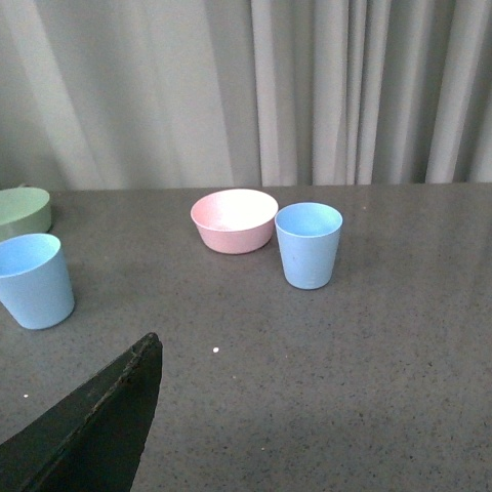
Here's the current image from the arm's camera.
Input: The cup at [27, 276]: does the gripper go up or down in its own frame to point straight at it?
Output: Down.
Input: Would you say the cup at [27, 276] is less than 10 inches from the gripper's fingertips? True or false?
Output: False.
